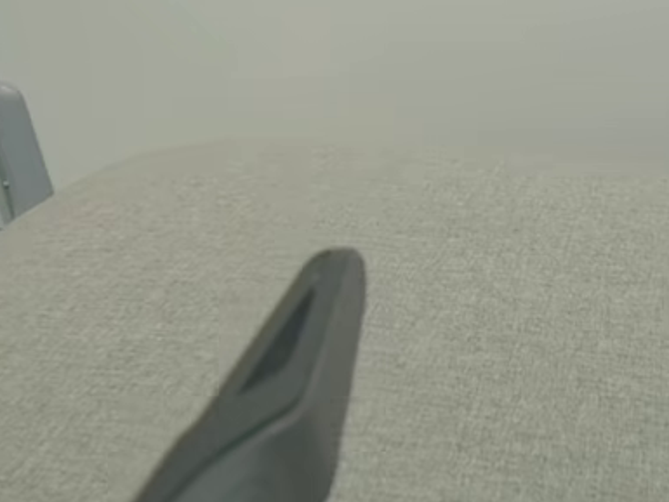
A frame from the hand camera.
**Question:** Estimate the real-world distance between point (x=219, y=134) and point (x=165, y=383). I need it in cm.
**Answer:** 58.0

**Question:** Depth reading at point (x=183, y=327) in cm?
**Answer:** 32.8

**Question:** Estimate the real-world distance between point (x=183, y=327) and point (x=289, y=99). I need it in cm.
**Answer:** 50.3

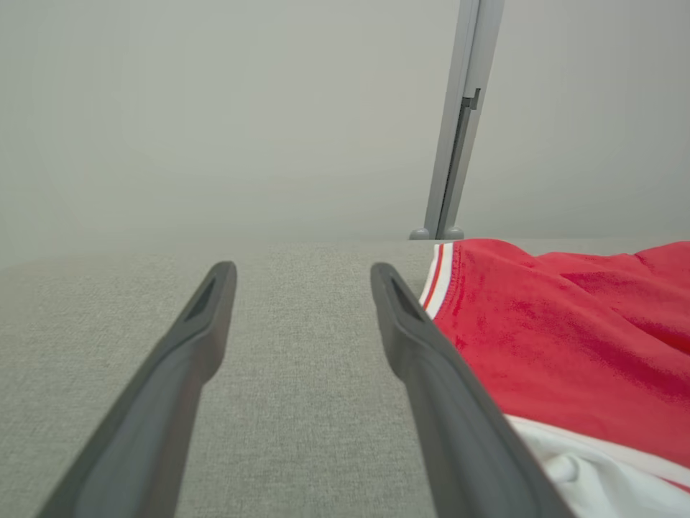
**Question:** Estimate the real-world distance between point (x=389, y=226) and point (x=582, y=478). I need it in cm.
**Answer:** 56.6

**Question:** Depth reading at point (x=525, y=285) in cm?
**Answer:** 25.4

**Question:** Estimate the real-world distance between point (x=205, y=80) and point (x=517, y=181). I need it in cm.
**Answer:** 58.7

